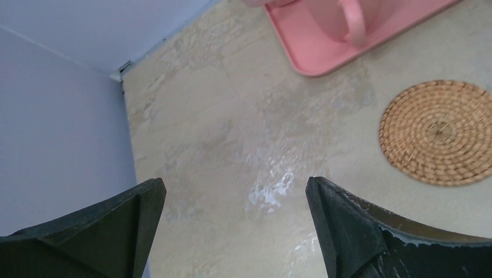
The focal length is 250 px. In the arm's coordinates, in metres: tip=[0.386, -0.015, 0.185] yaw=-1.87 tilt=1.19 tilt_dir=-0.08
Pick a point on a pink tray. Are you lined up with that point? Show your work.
Pink tray: at (318, 54)
Spot straight below the gripper: (312, 200)
Error right in the image ≈ 0.026 m
Error up in the image ≈ 0.182 m
Image right, in the arm's axes = (cos(yaw), sin(yaw)) = (cos(-1.87), sin(-1.87)) = (-0.295, -0.956)
Image up, in the arm's axes = (-sin(yaw), cos(yaw)) = (0.956, -0.295)
Move = error right · image right + error up · image up = 0.026 · (-0.295, -0.956) + 0.182 · (0.956, -0.295) = (0.166, -0.079) m
Target = tip + move = (0.386, -0.015) + (0.166, -0.079) = (0.552, -0.094) m
Length of the move = √(0.166² + (-0.079)²) = 0.184 m
Lined up (within 0.02 m)? 0.184 ≥ 0.02, so no
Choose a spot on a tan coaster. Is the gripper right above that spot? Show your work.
Tan coaster: at (436, 121)
Spot straight below the gripper: (312, 200)
Error right in the image ≈ 0.133 m
Error up in the image ≈ 0.072 m
Image right, in the arm's axes = (cos(yaw), sin(yaw)) = (cos(-1.87), sin(-1.87)) = (-0.295, -0.956)
Image up, in the arm's axes = (-sin(yaw), cos(yaw)) = (0.956, -0.295)
Move = error right · image right + error up · image up = 0.133 · (-0.295, -0.956) + 0.072 · (0.956, -0.295) = (0.030, -0.148) m
Target = tip + move = (0.386, -0.015) + (0.030, -0.148) = (0.416, -0.163) m
Length of the move = √(0.030² + (-0.148)²) = 0.151 m
Lined up (within 0.02 m)? 0.151 ≥ 0.02, so no
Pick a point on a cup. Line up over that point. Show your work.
Cup: at (349, 15)
Spot straight below the gripper: (312, 200)
Error right in the image ≈ 0.071 m
Error up in the image ≈ 0.153 m
Image right, in the arm's axes = (cos(yaw), sin(yaw)) = (cos(-1.87), sin(-1.87)) = (-0.295, -0.956)
Image up, in the arm's axes = (-sin(yaw), cos(yaw)) = (0.956, -0.295)
Move = error right · image right + error up · image up = 0.071 · (-0.295, -0.956) + 0.153 · (0.956, -0.295) = (0.125, -0.113) m
Target = tip + move = (0.386, -0.015) + (0.125, -0.113) = (0.511, -0.128) m
Length of the move = √(0.125² + (-0.113)²) = 0.169 m
Lined up before moving (within 0.02 m)? 0.169 ≥ 0.02, so no
